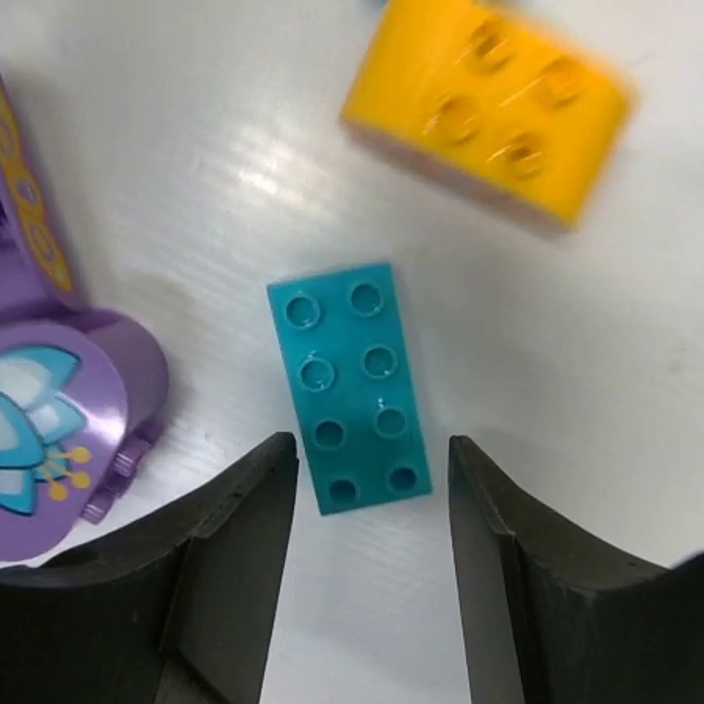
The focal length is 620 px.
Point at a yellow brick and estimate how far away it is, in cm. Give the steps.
Location: (499, 110)
Endpoints: (371, 46), (604, 158)
Size in pixels = sqrt((604 - 371)^2 + (158 - 46)^2) = 259 px
Actual size: about 5.7 cm
Distance from the camera = focal length * actual size / size in pixels = 620 * 5.7 / 259 = 13.6 cm
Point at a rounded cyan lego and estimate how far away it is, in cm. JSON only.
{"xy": [377, 359], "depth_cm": 15.5}
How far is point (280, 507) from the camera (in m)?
0.130
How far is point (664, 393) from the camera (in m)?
0.183
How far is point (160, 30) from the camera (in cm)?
15.2
